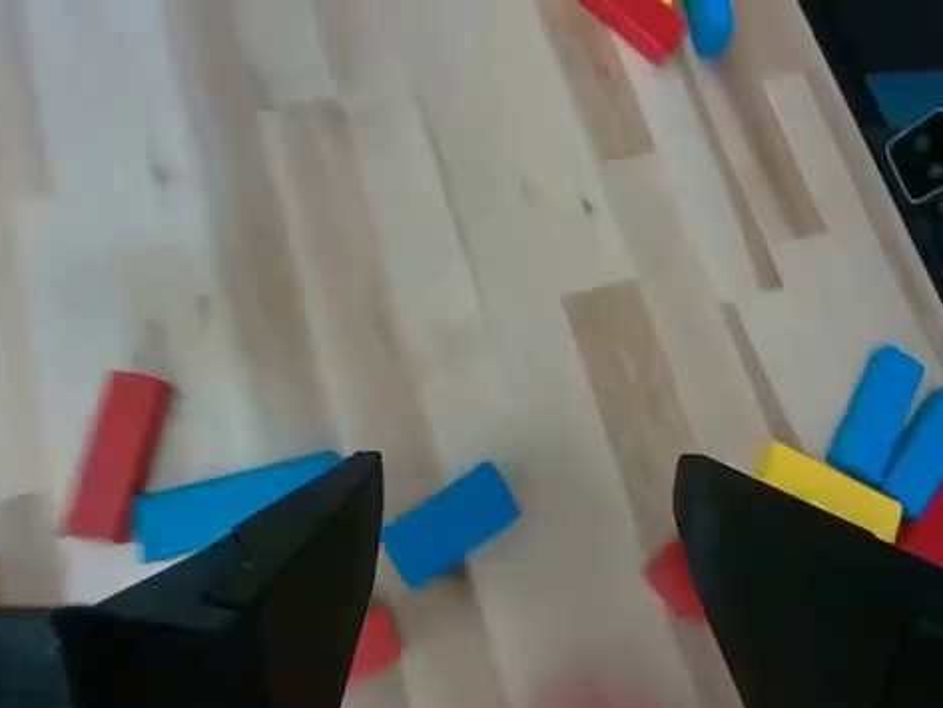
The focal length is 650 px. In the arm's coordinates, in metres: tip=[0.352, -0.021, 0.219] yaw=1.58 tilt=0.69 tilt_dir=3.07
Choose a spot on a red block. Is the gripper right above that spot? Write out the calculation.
Red block: pixel (120, 453)
Going straight down, the gripper lands at: (467, 550)
Offset right in the image: about -0.156 m
Offset up in the image: about 0.040 m
Image right, in the arm's axes = (cos(yaw), sin(yaw)) = (cos(1.58), sin(1.58)) = (-0.009, 1.000)
Image up, in the arm's axes = (-sin(yaw), cos(yaw)) = (-1.000, -0.009)
Move = offset right * image right + offset up * image up = -0.156 * (-0.009, 1.000) + 0.040 * (-1.000, -0.009) = (-0.039, -0.156) m
Goal = tip + move = (0.352, -0.021) + (-0.039, -0.156) = (0.313, -0.177) m
Distance to move = sqrt((-0.039)^2 + (-0.156)^2) = 0.161 m
Lined up (within 0.02 m)? 0.161 >= 0.02, so no
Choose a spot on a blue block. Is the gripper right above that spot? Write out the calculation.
Blue block: pixel (449, 523)
Going straight down, the gripper lands at: (467, 550)
Offset right in the image: about -0.008 m
Offset up in the image: about 0.011 m
Image right, in the arm's axes = (cos(yaw), sin(yaw)) = (cos(1.58), sin(1.58)) = (-0.009, 1.000)
Image up, in the arm's axes = (-sin(yaw), cos(yaw)) = (-1.000, -0.009)
Move = offset right * image right + offset up * image up = -0.008 * (-0.009, 1.000) + 0.011 * (-1.000, -0.009) = (-0.011, -0.008) m
Goal = tip + move = (0.352, -0.021) + (-0.011, -0.008) = (0.341, -0.029) m
Distance to move = sqrt((-0.011)^2 + (-0.008)^2) = 0.014 m
Lined up (within 0.02 m)? 0.014 < 0.02, so yes
